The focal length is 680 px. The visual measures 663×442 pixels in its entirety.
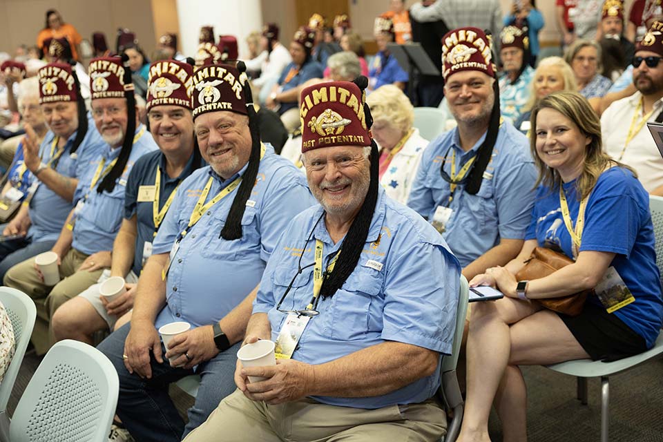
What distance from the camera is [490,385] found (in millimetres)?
2303

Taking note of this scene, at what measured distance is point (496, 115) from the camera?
3.03m

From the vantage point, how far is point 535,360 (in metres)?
2.42

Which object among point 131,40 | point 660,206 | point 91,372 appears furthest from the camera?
point 131,40

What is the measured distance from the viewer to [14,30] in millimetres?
16672

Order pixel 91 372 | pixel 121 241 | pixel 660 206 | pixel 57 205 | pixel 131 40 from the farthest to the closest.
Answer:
pixel 131 40, pixel 57 205, pixel 121 241, pixel 660 206, pixel 91 372

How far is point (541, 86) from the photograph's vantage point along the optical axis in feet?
15.2

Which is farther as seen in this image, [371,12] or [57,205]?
[371,12]

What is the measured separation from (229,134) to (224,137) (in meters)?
0.03

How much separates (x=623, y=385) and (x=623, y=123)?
1399 millimetres

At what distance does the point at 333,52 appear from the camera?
9.29 m

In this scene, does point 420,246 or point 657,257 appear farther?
point 657,257

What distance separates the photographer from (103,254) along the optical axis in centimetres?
369

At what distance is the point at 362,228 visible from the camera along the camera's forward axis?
2068mm

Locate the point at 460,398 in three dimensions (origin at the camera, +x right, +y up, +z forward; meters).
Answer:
(0.40, -0.56, 2.13)

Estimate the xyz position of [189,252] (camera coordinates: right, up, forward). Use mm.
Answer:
(-570, -126, 2725)

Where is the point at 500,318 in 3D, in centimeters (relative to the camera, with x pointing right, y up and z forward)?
(61, -35, 246)

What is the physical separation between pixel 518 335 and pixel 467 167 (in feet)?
2.84

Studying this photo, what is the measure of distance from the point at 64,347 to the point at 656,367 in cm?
271

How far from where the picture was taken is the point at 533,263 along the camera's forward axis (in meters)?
2.53

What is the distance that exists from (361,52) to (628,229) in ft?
25.0

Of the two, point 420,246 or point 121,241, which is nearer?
point 420,246

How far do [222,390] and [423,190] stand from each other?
1.34 meters
